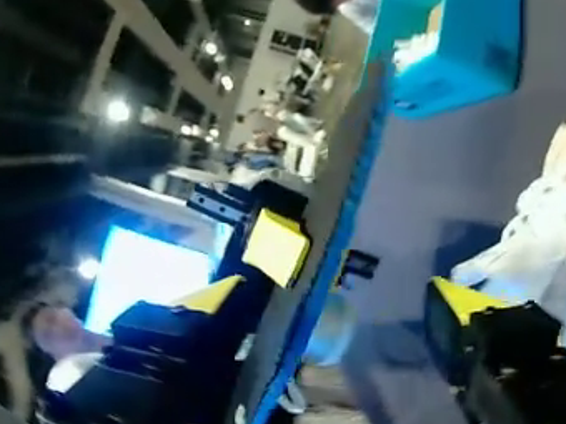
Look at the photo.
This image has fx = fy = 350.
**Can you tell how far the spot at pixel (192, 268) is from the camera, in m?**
Depth: 1.969m.

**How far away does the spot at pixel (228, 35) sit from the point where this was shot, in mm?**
Estimated at 7287mm.

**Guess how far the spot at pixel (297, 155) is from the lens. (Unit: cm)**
Looks like 349.2cm.

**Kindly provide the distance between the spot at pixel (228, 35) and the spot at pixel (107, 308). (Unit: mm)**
7160mm or so.

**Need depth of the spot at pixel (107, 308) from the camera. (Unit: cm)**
Somewhere near 177.4cm.

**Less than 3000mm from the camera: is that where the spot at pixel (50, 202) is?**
no

